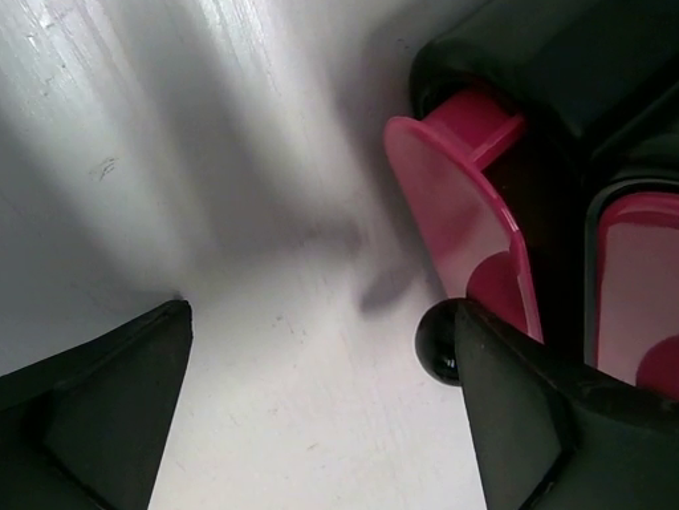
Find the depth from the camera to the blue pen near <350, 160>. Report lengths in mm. No blue pen in view.
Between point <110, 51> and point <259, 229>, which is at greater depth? Point <259, 229>.
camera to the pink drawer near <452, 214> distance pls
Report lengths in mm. Around 133 mm.
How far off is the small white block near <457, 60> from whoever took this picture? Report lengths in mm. Not visible.
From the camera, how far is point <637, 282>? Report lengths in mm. Around 103 mm.
